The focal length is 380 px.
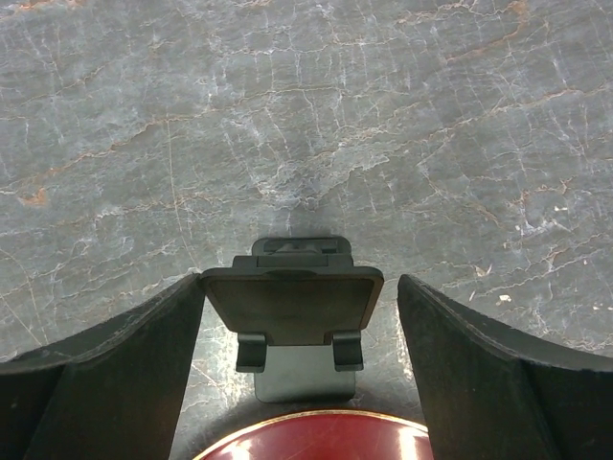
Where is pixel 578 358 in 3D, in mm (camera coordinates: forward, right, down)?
(68, 50, 23)

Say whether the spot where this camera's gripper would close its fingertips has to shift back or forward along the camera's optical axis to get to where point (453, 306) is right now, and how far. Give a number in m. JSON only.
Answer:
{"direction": "back", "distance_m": 0.043}

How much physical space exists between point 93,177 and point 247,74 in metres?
0.139

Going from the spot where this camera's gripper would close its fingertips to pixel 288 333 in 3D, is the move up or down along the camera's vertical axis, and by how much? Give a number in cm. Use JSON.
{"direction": "down", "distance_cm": 3.0}

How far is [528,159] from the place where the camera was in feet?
0.888

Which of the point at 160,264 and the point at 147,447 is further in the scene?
the point at 160,264

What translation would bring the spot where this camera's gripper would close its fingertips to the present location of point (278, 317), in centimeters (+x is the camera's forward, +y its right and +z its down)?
(1.9, -1.0, 1.8)

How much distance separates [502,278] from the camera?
0.876ft

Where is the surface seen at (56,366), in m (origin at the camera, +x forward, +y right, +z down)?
(0.065, -0.044, 0.024)

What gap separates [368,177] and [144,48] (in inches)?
7.73

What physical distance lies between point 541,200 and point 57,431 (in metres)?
0.302

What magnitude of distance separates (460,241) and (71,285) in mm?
287

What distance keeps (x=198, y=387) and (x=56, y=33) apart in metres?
0.289

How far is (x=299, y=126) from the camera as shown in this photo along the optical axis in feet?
0.908

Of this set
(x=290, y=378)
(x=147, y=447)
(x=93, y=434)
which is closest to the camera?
(x=93, y=434)

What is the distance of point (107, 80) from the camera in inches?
11.12

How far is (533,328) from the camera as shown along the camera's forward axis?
26.5cm

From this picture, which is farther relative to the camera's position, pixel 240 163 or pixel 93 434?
pixel 240 163

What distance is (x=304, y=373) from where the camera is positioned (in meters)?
0.267

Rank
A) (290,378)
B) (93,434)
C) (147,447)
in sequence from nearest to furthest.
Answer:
(93,434), (147,447), (290,378)

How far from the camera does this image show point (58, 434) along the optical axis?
6.3 cm

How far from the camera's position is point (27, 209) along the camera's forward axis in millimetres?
279

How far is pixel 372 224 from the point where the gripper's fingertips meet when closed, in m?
0.135

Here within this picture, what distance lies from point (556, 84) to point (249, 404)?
324 millimetres

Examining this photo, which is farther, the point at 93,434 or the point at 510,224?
the point at 510,224

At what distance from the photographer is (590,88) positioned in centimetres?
27.2

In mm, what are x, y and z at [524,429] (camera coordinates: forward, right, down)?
(64, 38, 34)
